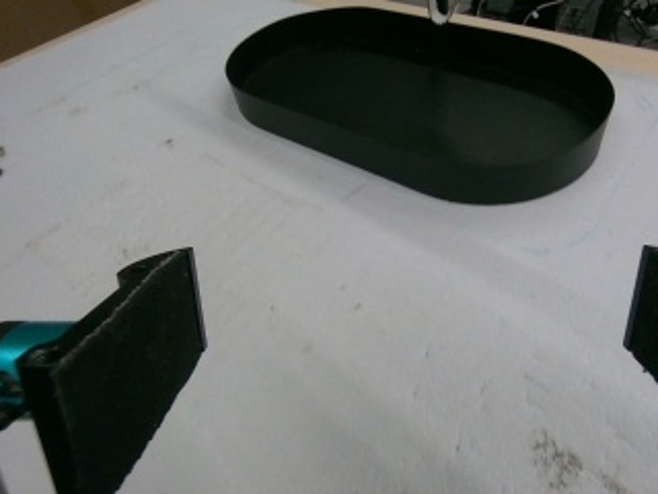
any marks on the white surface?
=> Yes, it has scattered dark specks and smudges, including a speckled brownish patch at the lower right.
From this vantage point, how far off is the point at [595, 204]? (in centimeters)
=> About 23.7 cm.
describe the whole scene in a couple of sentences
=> Two black gripper jaws frame the lower part of the view, with a teal part visible on the left one. Beyond them, an empty-looking dark tray with rounded ends rests on a dirty white surface. Some cables and dark clutter show at the top right.
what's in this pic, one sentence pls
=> A black oval tray sits on a scuffed white work surface, with two dark gripper fingers in the foreground.
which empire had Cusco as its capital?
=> Cusco was the capital of the Inca Empire.
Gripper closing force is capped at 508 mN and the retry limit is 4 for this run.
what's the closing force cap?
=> 508 mN
